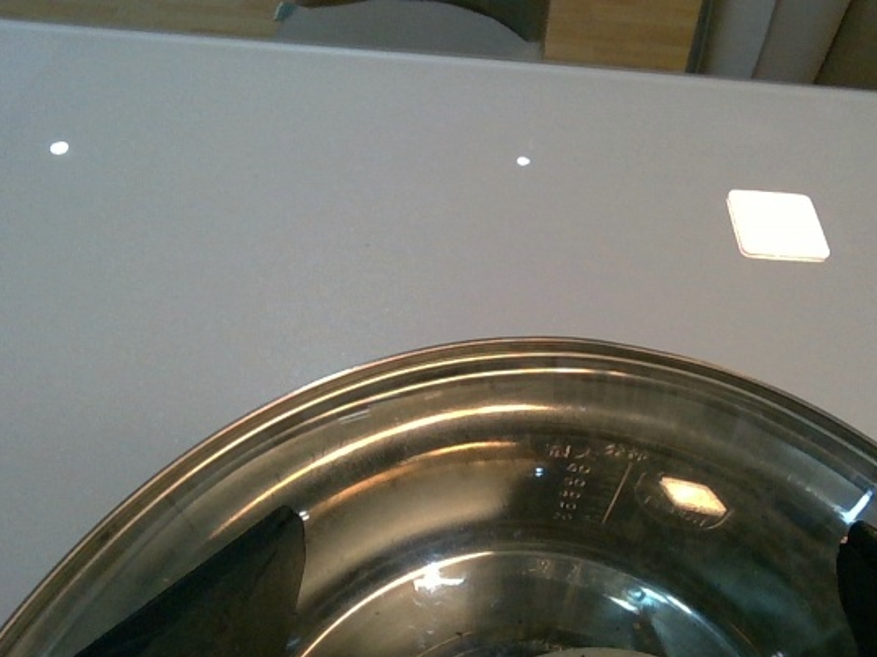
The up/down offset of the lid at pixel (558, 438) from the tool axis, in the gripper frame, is 0.029 meters down.
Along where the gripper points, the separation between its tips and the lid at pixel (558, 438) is 0.072 meters.
